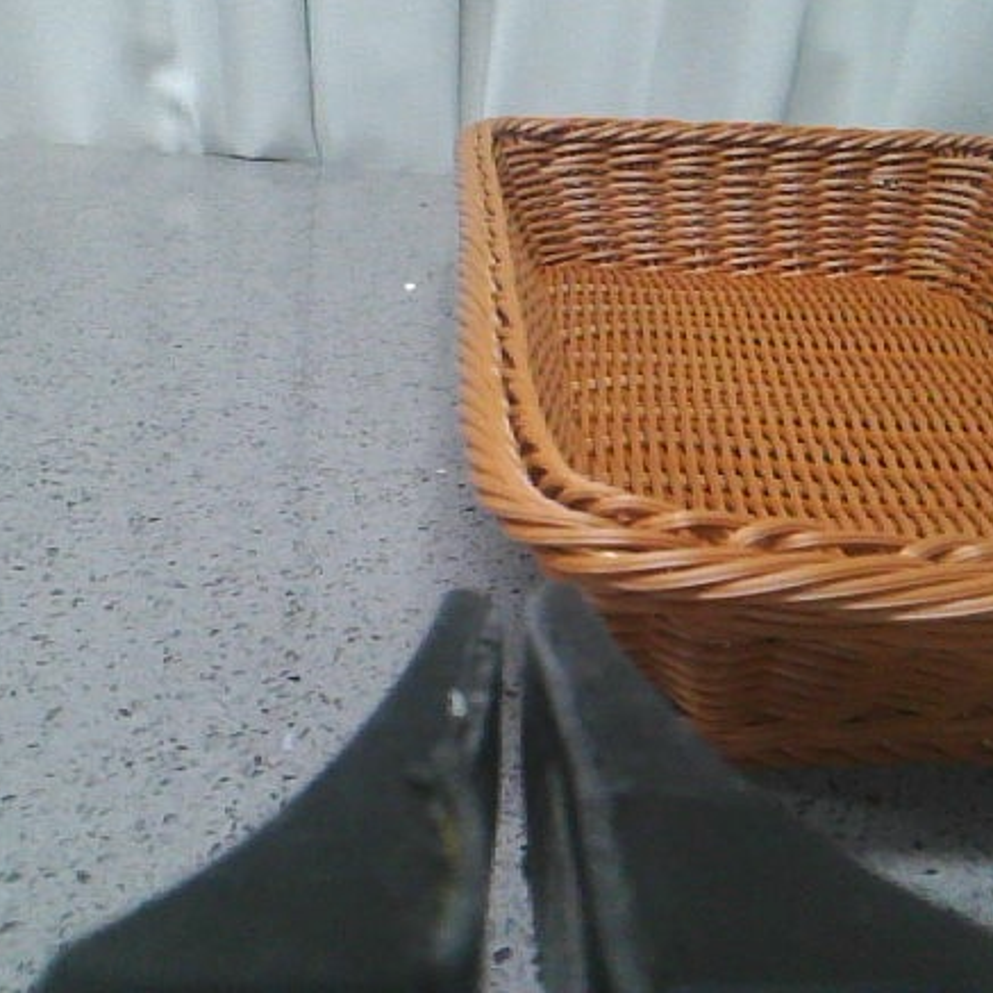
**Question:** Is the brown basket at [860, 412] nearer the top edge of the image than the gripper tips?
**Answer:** Yes.

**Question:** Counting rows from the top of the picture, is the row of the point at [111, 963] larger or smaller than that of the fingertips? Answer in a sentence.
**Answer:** The row number is larger for the point at [111, 963].

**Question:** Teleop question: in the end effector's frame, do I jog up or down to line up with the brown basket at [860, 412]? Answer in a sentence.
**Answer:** For pointing at the brown basket at [860, 412], the required vertical shift in the gripper's frame is down.

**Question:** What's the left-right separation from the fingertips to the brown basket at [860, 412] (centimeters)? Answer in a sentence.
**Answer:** The left-right offset of the brown basket at [860, 412] with respect to the end effector is 11.5 cm right.

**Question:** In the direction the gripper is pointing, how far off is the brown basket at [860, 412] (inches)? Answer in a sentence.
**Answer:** The gripper's remaining advance to be level with the brown basket at [860, 412] is 9.2 in.

